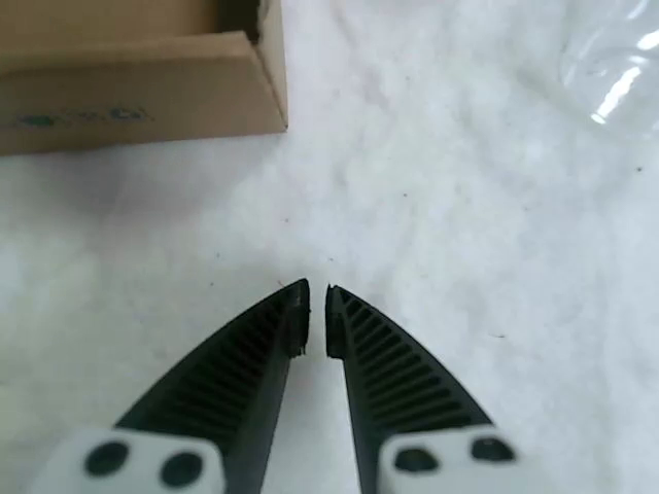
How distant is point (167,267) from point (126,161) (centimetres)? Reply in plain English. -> The real-world distance between point (126,161) and point (167,267) is approximately 4.1 centimetres.
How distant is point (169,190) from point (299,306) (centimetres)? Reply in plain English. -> The real-world distance between point (299,306) and point (169,190) is approximately 7.0 centimetres.
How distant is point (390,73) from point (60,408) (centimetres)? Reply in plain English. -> The real-world distance between point (60,408) and point (390,73) is approximately 15.9 centimetres.
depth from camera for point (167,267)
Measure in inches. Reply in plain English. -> The z-distance from the camera to point (167,267) is 6.3 inches.
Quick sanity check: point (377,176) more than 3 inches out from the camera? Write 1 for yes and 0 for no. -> 1
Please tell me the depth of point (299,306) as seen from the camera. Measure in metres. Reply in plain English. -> From where the picture was taken, point (299,306) is about 0.123 metres away.
